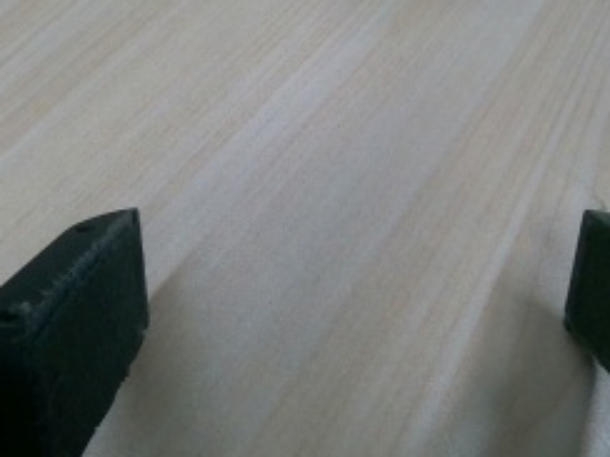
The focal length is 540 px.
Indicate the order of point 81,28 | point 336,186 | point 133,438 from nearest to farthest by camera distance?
point 133,438 → point 336,186 → point 81,28

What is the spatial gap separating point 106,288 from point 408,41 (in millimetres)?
97

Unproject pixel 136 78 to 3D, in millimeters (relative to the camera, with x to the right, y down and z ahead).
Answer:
(-41, -36, 131)

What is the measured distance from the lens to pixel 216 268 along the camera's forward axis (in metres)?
0.109

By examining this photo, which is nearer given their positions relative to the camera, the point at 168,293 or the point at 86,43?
the point at 168,293

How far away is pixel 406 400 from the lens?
0.098 meters

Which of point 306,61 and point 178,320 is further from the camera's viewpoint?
point 306,61

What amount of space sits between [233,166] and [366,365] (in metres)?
0.051

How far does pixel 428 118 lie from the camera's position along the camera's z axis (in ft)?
0.409

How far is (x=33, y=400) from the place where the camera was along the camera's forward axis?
0.061 meters

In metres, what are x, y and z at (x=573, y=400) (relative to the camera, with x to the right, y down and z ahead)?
(0.048, 0.031, 0.098)

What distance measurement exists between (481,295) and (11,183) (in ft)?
0.334

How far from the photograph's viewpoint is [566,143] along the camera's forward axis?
12.1 cm

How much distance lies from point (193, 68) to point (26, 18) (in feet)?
0.161

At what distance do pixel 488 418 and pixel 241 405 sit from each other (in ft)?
0.144

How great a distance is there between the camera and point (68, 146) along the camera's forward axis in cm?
12.2

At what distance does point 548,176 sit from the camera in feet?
0.387

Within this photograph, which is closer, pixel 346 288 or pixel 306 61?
pixel 346 288

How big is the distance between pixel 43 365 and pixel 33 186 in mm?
68

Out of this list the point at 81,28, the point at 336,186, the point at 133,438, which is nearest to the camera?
the point at 133,438

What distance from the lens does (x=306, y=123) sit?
0.124 metres

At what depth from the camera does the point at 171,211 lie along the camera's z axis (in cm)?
11.5

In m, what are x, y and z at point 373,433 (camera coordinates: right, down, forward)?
(0.012, 0.036, 0.096)
